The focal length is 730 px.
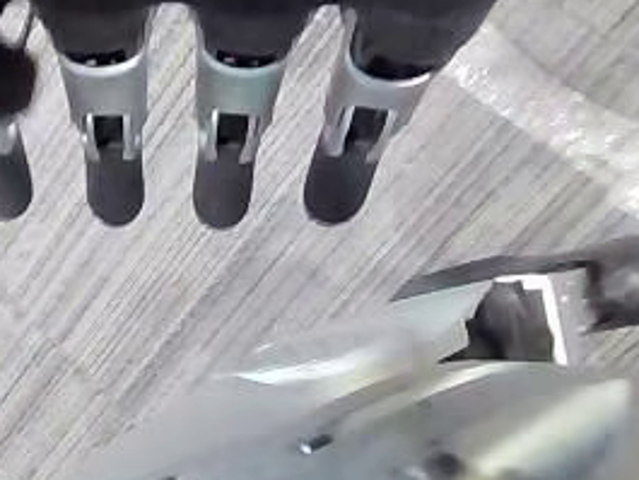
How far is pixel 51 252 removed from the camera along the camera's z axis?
65.5cm

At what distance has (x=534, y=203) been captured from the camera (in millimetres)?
599

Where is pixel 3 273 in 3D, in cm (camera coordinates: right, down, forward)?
(-30.0, 2.8, 66.2)

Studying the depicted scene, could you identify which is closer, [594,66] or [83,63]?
[83,63]

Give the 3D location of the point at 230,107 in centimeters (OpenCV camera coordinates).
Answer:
(-1.9, -2.8, 16.0)

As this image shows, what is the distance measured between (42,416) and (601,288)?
0.475 meters

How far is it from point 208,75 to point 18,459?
2.061 ft

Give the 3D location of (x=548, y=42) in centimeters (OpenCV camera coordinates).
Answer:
(15.2, -13.4, 59.8)

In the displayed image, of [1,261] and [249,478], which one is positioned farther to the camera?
[1,261]

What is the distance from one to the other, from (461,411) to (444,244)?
48.3 cm

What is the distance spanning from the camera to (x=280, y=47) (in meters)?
0.136

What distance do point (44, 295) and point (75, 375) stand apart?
82 millimetres

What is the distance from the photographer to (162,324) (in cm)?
63.9

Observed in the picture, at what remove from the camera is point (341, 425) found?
126mm

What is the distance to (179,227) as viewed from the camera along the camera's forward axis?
2.088 ft

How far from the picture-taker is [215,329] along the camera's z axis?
632 mm

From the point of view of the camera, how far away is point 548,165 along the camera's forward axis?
1.962 feet

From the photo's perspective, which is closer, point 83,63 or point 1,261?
point 83,63

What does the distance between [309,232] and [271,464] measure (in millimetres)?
508

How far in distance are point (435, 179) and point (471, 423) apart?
0.493 metres

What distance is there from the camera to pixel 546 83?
1.964 feet
